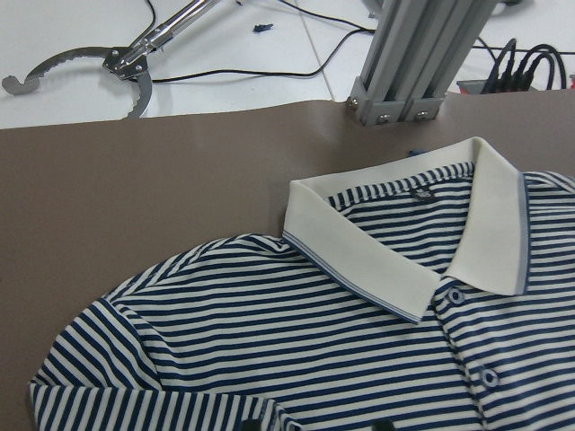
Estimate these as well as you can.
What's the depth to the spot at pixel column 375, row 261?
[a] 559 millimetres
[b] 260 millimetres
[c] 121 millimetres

[b]

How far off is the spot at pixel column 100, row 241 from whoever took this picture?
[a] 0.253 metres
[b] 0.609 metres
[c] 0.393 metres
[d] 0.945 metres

[a]

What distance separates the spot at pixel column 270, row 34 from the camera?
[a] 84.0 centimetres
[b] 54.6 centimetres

[b]

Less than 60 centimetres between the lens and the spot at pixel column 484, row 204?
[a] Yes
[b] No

[a]

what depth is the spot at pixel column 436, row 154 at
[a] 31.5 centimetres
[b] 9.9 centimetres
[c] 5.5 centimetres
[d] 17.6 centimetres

[a]

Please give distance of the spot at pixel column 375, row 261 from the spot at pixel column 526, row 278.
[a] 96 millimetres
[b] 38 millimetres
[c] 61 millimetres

[a]

